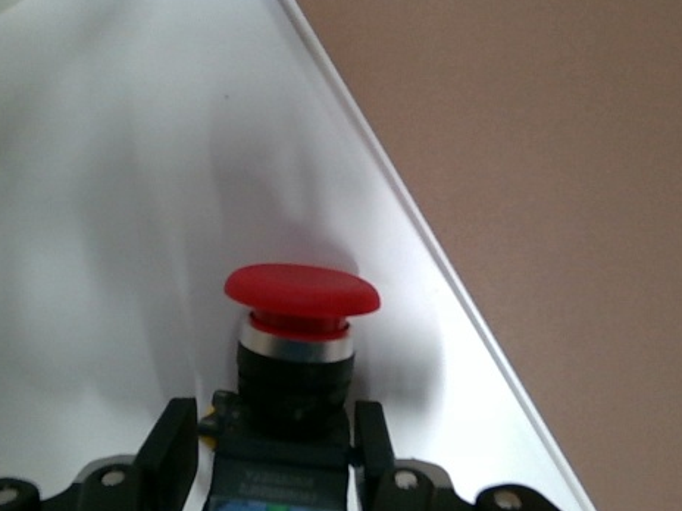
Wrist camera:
What is the maximum extent of the red-capped button?
A: 75 mm B: 37 mm C: 152 mm D: 19 mm
-> B
What distance is the red-capped button from the camera at?
A: 492 mm B: 263 mm C: 141 mm
-> C
